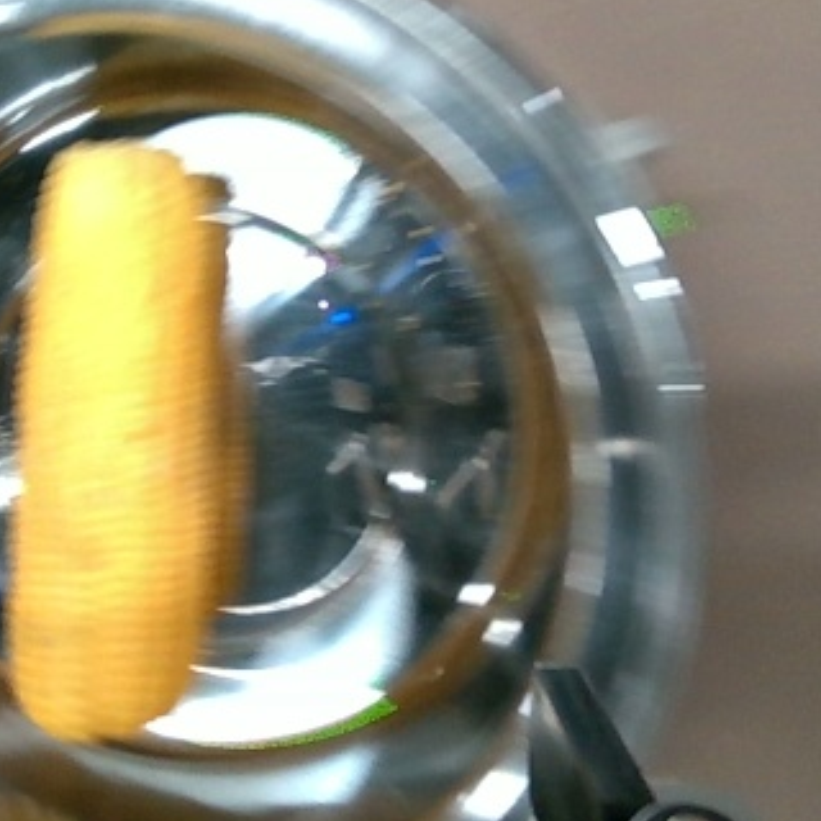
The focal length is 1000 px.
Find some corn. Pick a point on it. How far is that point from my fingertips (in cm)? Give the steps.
Where the fingertips would meet: pixel (248, 688), depth ≈ 16.4 cm
Corn: pixel (121, 475), depth ≈ 21.5 cm
Forward = object depth - fingertip depth = 21.5 - 16.4 = 5.1 cm
Right of the fingertips ≈ -3.1 cm
Down from the fingertips ≈ -2.8 cm
Straight-line distance = √(forward² + right² + down²) = √(5.1² + (-3.1)² + (-2.8)²) = 6.6 cm
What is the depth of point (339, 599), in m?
0.283
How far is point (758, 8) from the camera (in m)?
0.302
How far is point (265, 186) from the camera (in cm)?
27.9
